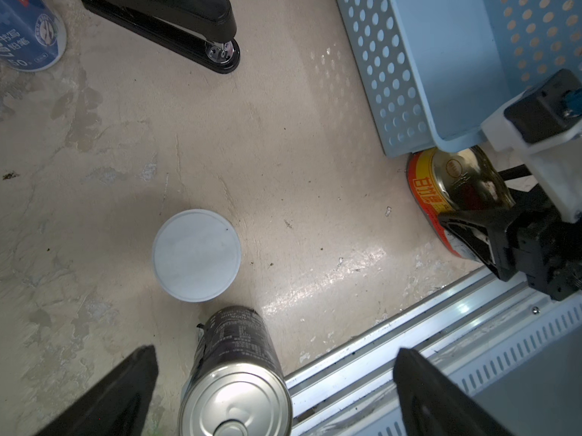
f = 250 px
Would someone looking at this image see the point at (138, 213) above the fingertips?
Yes
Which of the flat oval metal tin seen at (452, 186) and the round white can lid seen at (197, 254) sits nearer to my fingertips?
The round white can lid
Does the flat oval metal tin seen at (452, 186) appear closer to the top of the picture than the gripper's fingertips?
Yes
